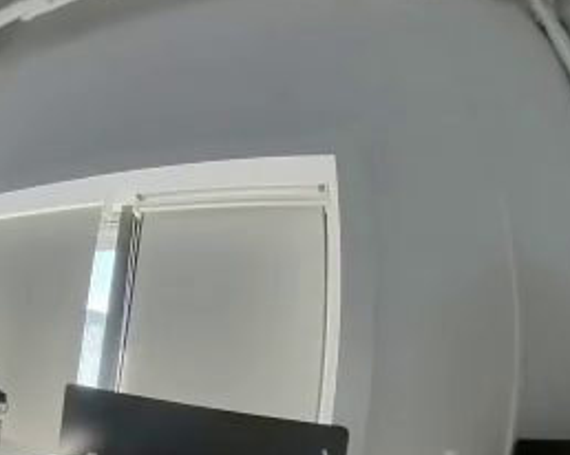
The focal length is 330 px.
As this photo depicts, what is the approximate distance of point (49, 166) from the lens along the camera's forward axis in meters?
1.146

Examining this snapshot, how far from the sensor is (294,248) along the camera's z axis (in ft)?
3.928

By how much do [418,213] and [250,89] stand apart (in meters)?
0.689

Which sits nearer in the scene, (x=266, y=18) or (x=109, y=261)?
(x=109, y=261)

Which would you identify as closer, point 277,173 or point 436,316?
point 436,316

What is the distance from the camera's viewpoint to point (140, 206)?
49.18 inches

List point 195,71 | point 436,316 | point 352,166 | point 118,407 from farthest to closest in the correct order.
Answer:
point 195,71 → point 352,166 → point 436,316 → point 118,407

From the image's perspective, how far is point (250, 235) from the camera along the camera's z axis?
1.216 metres

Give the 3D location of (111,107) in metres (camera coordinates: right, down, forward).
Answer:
(-0.655, -0.530, 1.256)

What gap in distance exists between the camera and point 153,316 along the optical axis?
3.557 ft

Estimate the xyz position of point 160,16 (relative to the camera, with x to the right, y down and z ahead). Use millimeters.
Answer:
(-496, -1047, 1499)

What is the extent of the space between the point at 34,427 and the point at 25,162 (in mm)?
1149

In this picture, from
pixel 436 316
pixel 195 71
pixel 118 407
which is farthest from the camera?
pixel 195 71

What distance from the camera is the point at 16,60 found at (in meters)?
1.519

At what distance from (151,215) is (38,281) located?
554 millimetres

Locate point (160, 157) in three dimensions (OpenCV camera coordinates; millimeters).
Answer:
(-411, -256, 1132)

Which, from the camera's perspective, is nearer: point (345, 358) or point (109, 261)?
point (345, 358)

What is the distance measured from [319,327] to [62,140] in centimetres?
123.3

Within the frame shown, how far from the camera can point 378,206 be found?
106.0cm

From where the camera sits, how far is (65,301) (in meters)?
1.053

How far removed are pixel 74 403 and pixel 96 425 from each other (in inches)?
3.93

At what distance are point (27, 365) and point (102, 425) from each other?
1.775 feet

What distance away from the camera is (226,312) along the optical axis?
1101 millimetres
